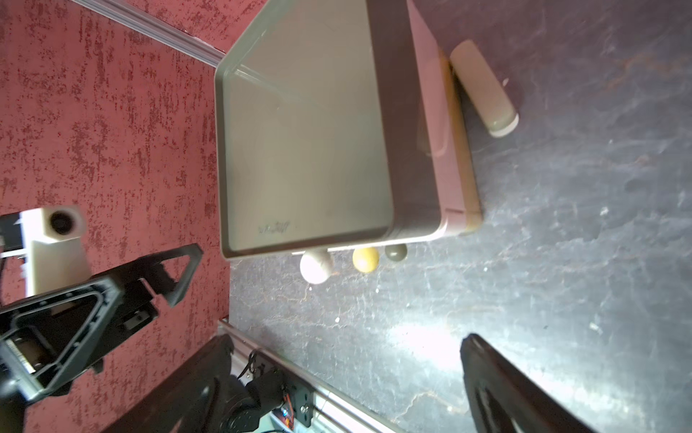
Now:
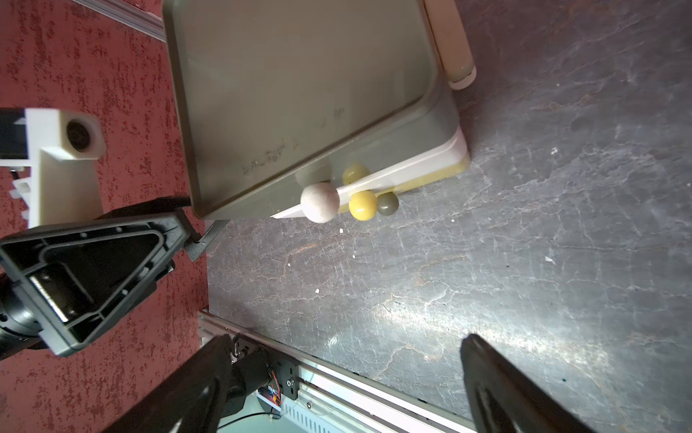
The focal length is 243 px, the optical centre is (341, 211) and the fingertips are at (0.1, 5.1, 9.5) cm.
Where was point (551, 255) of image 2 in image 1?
[597, 322]
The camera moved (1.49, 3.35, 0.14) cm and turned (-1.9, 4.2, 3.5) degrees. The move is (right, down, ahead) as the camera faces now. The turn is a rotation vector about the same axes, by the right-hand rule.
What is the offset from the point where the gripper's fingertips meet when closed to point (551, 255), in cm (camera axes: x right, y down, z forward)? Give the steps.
Match in image 1: (597, 322)
Lens distortion: small, but non-square pixels can throw off triangulation
Depth ≈ 24.5 cm
Right of the camera ≈ 21.2 cm
Down from the camera ≈ 4.1 cm
Offset = (right, down, depth) - fingertips = (21.2, 4.1, 24.5) - (0.1, 5.1, 9.5) = (21.1, -1.0, 15.0) cm
If I closed now, would that point be between the fingertips? no
